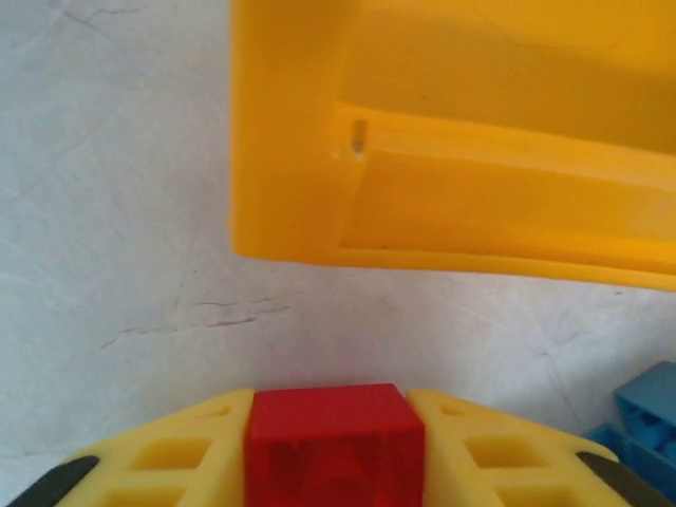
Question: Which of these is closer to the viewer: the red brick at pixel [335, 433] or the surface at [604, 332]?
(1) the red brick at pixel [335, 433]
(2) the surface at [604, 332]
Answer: 1

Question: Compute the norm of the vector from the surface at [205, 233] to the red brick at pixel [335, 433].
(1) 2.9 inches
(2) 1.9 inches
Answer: 2

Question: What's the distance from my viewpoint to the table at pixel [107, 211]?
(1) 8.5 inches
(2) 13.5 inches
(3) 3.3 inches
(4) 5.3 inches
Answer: 3

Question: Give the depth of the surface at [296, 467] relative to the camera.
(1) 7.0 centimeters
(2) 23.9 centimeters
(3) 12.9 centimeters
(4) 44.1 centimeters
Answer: 1

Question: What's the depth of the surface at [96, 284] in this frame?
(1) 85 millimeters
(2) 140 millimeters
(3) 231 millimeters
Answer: 1

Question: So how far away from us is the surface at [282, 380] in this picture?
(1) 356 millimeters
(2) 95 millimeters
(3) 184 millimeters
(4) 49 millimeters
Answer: 2

